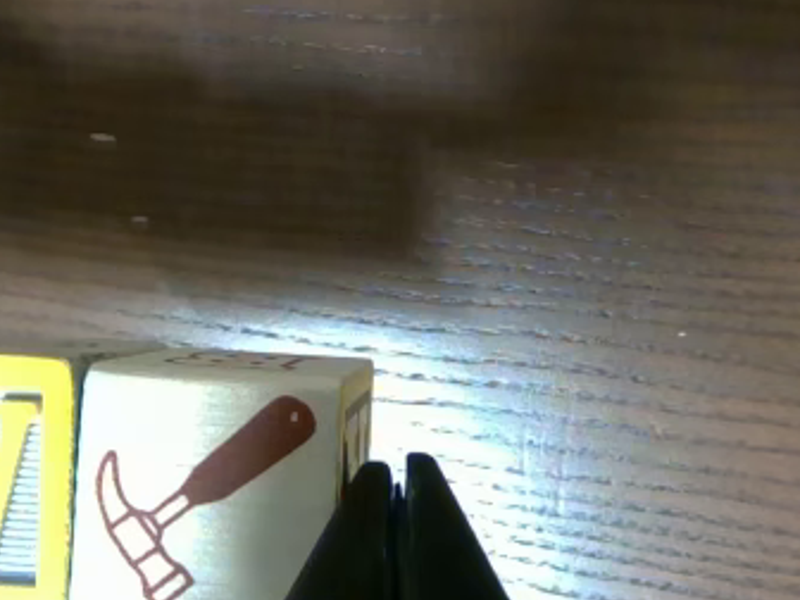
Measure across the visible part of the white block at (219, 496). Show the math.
True size: about 2.8 cm
Endpoints: (78, 488), (335, 503)
Apparent size = sqrt((335 - 78)^2 + (503 - 488)^2) = 257 px
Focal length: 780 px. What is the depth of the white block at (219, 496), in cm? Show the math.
Distance = focal length * true size / apparent size = 780 * 2.8 / 257 = 8.5 cm
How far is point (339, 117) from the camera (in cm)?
14.4
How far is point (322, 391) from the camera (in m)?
0.08
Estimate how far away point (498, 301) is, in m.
0.14
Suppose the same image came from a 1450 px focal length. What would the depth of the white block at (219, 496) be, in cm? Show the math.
Distance = focal length * true size / apparent size = 1450 * 2.8 / 257 = 15.8 cm
